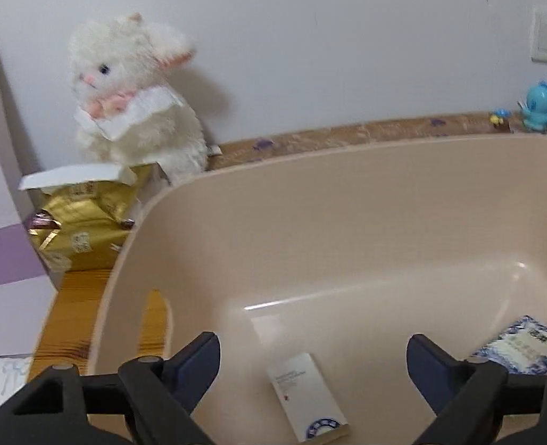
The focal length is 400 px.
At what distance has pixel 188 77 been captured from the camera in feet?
1.642

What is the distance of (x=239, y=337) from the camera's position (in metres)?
0.284

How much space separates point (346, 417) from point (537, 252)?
7.83 inches

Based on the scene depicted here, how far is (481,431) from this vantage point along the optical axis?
0.063 m

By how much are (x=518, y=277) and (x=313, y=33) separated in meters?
0.380

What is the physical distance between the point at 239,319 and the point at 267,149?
28.6 centimetres

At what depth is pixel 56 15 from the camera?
0.421 metres

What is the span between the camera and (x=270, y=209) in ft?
0.854

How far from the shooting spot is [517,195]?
0.256m

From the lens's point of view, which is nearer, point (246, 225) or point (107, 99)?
point (246, 225)

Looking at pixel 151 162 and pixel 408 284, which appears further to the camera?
pixel 151 162

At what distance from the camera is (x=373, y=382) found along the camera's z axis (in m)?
0.234

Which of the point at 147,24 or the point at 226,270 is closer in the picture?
the point at 226,270

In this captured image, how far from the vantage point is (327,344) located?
0.265 meters

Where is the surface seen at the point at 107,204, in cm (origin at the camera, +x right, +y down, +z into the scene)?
(-16.0, -1.8, 36.0)

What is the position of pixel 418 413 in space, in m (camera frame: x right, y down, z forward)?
(0.086, 0.116, 0.210)

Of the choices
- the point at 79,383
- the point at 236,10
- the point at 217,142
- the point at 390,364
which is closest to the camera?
the point at 79,383

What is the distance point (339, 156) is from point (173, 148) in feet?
0.823

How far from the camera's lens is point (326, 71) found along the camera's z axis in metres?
0.506

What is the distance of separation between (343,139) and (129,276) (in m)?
0.385

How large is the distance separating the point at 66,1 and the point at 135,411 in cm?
53.3

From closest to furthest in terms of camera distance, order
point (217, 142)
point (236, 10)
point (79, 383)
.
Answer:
1. point (79, 383)
2. point (236, 10)
3. point (217, 142)

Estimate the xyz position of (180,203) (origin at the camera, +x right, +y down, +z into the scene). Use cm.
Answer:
(-5.8, -1.2, 24.4)
